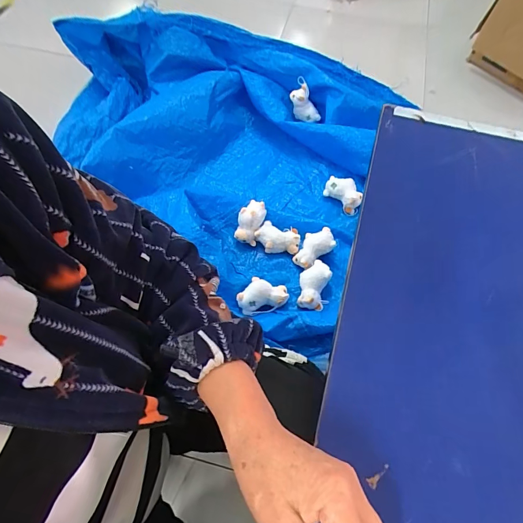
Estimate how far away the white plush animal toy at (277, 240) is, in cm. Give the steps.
Endpoints: (255, 237), (300, 237)
True size ~ 12.6 cm
Size in pixels = 300 - 255 = 45 px
Focal length ~ 350 px
Depth = focal length * true size / size in pixels = 350 * 12.6 / 45 = 98.0 cm
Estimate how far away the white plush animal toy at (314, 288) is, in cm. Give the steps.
Endpoints: (319, 259), (309, 309)
True size ~ 13.2 cm
Size in pixels = sqrt((319 - 309)**2 + (309 - 259)**2) = 51 px
Depth = focal length * true size / size in pixels = 350 * 13.2 / 51 = 90.6 cm
